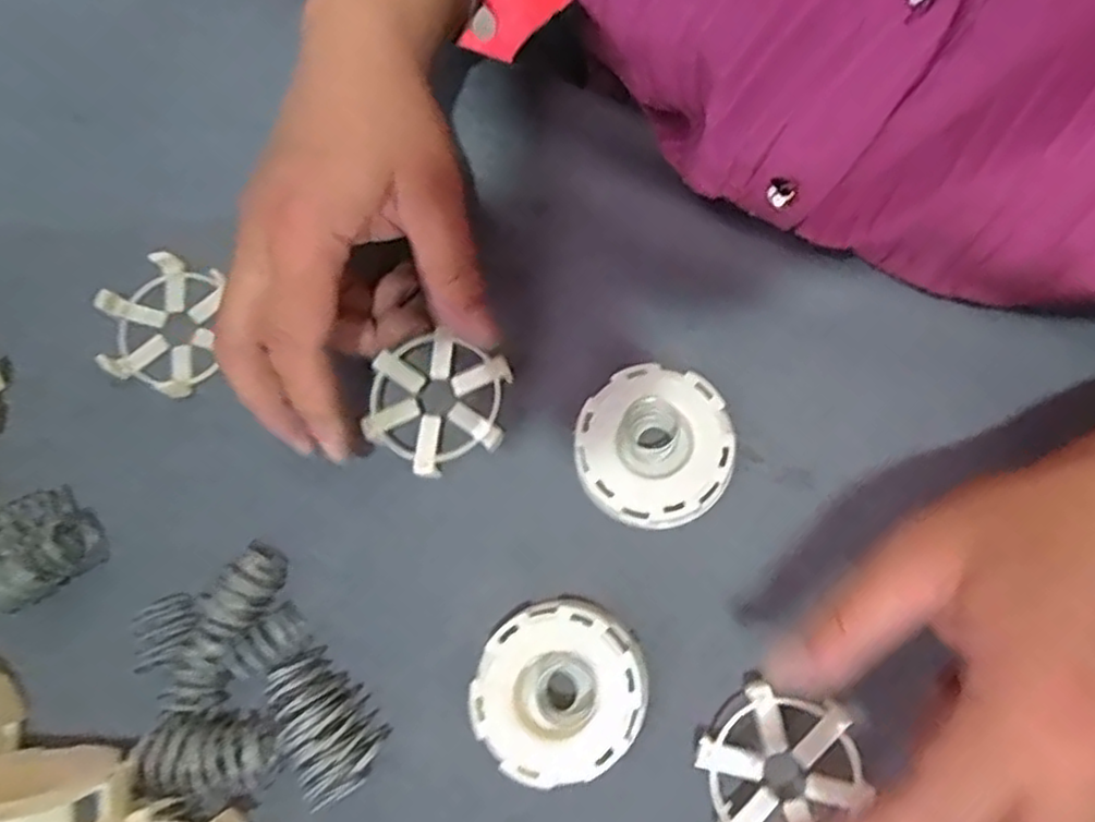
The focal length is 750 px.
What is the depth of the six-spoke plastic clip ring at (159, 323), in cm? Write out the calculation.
Opposite edges: (166, 250), (166, 396)
Physical size ≈ 6.6 cm
Apparent size = 396 - 250 = 146 px
Distance from the camera = focal length * physical size / apparent size = 750 * 6.6 / 146 = 33.9 cm
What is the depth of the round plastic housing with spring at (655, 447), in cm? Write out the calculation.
Opposite edges: (655, 363), (655, 530)
Physical size ≈ 7.0 cm
Apparent size = 530 - 363 = 167 px
Distance from the camera = focal length * physical size / apparent size = 750 * 7.0 / 167 = 31.4 cm
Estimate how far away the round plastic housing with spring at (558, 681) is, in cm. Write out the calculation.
Opposite edges: (558, 596), (558, 787)
Physical size ≈ 7.4 cm
Apparent size = 787 - 596 = 191 px
Distance from the camera = focal length * physical size / apparent size = 750 * 7.4 / 191 = 29.1 cm
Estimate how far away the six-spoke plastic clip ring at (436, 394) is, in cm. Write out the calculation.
Opposite edges: (372, 381), (513, 380)
Physical size ≈ 5.9 cm
Apparent size = sqrt((513 - 372)^2 + (381 - 380)^2) = 141 px
Distance from the camera = focal length * physical size / apparent size = 750 * 5.9 / 141 = 31.4 cm
